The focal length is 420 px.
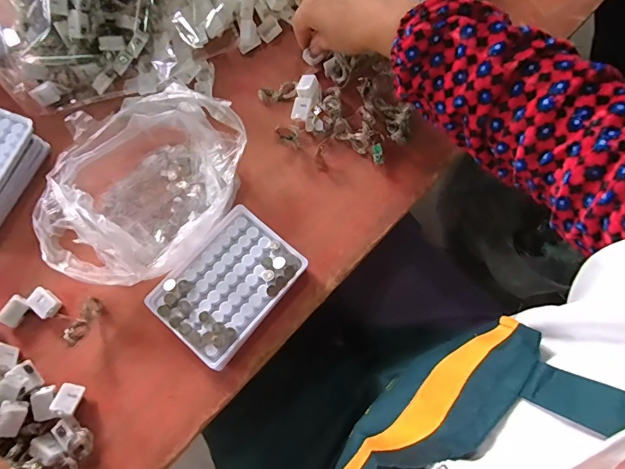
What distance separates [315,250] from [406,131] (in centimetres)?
16.5

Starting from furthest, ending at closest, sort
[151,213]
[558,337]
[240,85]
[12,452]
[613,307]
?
[240,85]
[151,213]
[12,452]
[558,337]
[613,307]

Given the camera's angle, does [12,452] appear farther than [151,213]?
No

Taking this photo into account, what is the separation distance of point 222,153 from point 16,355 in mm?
272

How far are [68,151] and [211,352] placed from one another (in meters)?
0.24

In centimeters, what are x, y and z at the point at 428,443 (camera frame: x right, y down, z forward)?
(8.2, 14.7, 29.5)

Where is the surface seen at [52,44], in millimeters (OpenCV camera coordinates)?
(-281, -206, 462)

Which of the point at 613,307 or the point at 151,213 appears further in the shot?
the point at 151,213

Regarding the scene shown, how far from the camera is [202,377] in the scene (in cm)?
39.4

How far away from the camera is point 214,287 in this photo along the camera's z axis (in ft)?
1.32

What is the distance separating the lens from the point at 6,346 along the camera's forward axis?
0.40 meters

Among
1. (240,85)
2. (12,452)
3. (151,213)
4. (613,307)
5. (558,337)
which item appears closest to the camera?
(613,307)

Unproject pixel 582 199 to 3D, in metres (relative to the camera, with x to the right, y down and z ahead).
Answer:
(0.192, -0.025, 0.296)

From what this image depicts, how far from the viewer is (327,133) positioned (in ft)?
1.50

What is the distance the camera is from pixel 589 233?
0.29 metres

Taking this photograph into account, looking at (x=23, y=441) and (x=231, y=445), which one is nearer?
(x=23, y=441)

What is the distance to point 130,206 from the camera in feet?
1.47

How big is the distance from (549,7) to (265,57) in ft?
1.15

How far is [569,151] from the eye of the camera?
0.30 meters

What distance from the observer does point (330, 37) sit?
41.9 centimetres

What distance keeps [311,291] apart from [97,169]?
26.6 centimetres

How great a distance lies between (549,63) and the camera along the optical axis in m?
0.31
